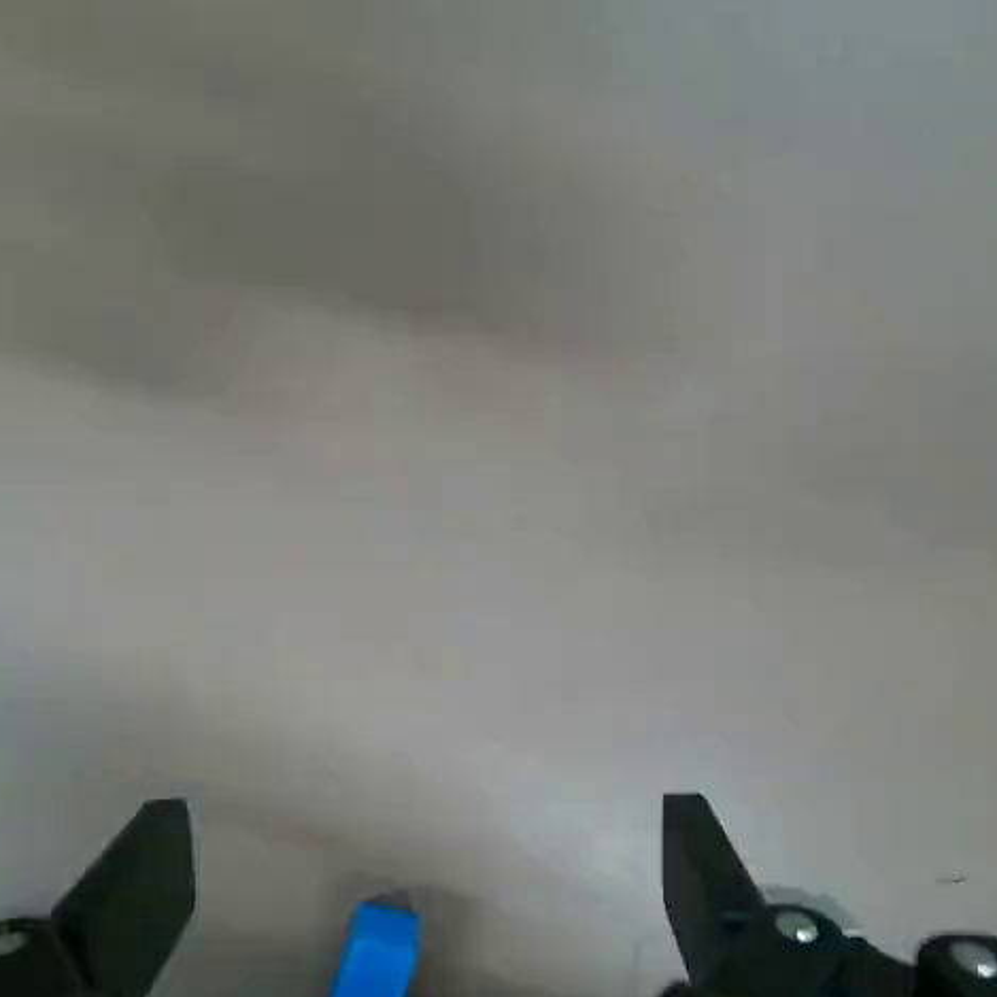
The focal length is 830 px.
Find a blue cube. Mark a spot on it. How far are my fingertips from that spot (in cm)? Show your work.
Where the fingertips would meet: at (433, 802), depth ~ 15.6 cm
Blue cube: at (375, 957), depth ~ 23.9 cm
Ahead = object depth - fingertip depth = 23.9 - 15.6 = 8.3 cm
Right of the fingertips ~ -2.2 cm
Down from the fingertips ~ 7.5 cm
Distance = sqrt(ahead**2 + right**2 + down**2) = sqrt(8.3**2 + (-2.2)**2 + 7.5**2) = 11.4 cm
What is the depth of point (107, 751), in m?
0.252
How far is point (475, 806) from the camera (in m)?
0.259
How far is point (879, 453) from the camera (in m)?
0.245
